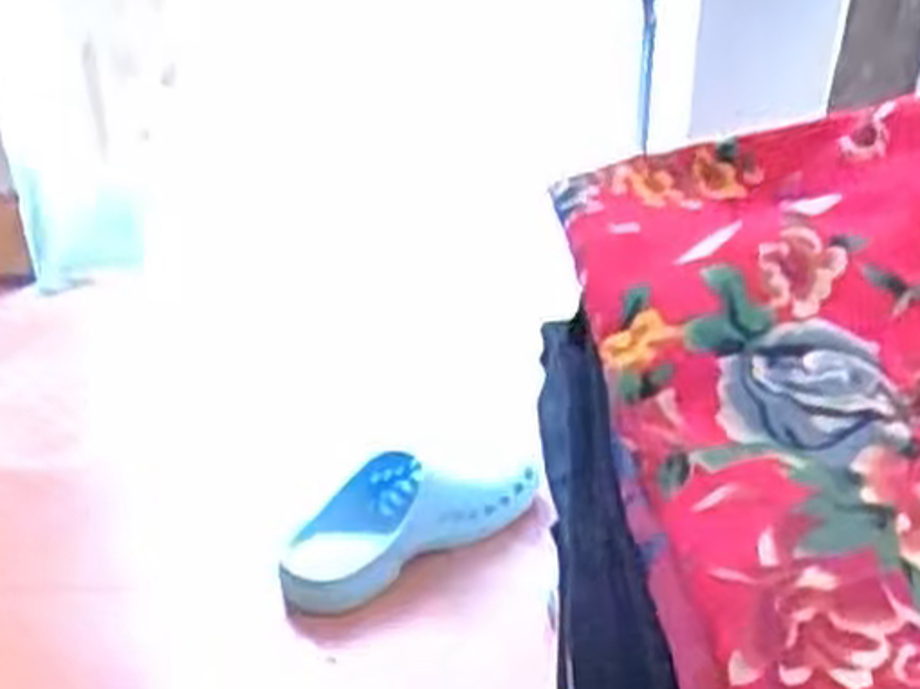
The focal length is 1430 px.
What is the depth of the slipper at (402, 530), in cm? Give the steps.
Edges: (283, 600), (536, 463)
Physical span parallel to the image plane ~ 25.9 cm
Span in the image = sqrt((536 - 283)**2 + (600 - 463)**2) = 288 px
Depth = focal length * physical span / span in the image = 1430 * 25.9 / 288 = 128.6 cm
